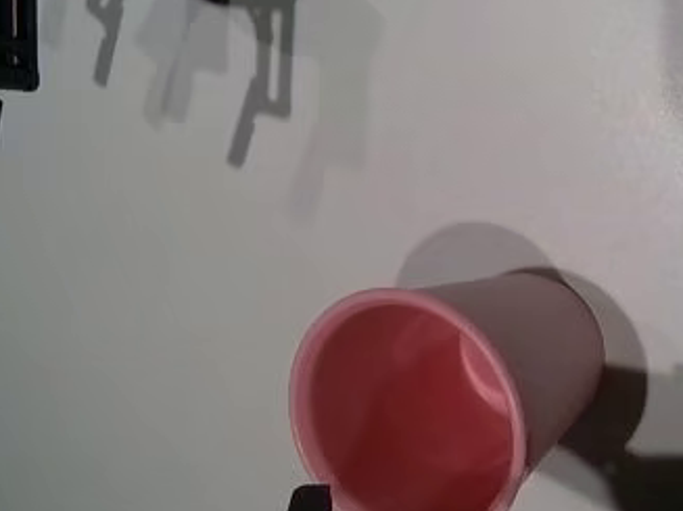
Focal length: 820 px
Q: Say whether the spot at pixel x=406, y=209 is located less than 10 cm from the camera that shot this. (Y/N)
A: N
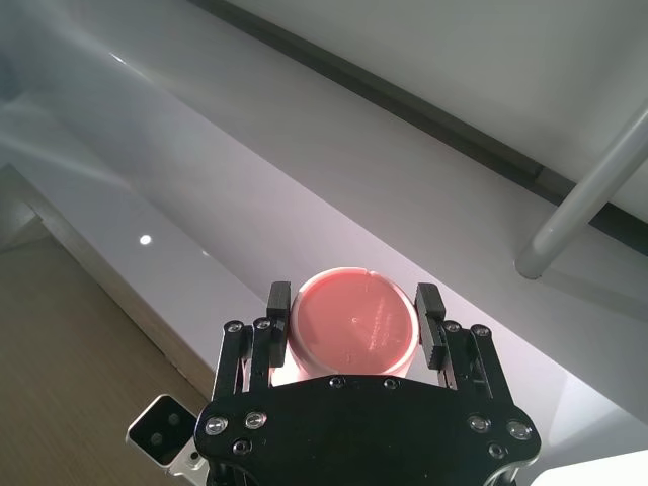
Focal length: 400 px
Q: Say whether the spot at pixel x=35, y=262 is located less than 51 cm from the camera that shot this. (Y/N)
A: N
